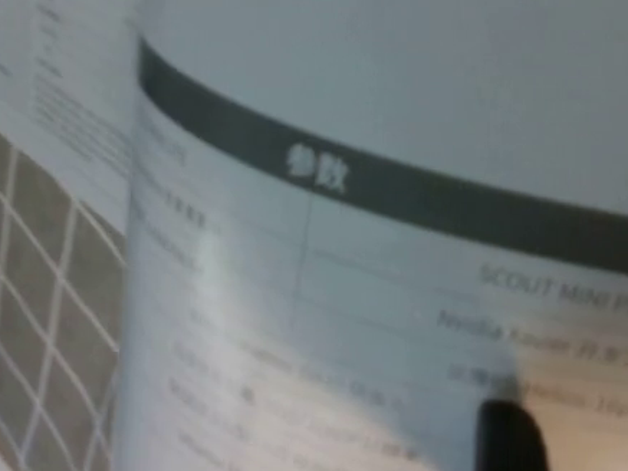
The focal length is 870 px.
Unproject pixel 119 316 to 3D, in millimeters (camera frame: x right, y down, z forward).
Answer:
(-75, 32, 344)

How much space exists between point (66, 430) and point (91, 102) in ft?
0.511

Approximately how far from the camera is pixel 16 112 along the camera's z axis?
373 mm

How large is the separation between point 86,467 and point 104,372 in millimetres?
54

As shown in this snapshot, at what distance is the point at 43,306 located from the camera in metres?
0.391

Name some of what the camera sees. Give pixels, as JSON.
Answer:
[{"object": "curved page", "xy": [476, 84]}]

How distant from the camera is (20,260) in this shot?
0.399 meters

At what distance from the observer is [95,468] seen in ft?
1.247

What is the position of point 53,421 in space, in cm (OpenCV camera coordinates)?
(-11.7, 8.4, 40.4)

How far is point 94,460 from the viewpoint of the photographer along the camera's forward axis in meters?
0.380

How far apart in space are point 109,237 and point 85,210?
0.019 m

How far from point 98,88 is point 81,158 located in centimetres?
3.4

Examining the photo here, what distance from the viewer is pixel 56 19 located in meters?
0.328

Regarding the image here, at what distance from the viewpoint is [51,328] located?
38.9cm

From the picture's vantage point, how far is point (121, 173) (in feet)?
1.043
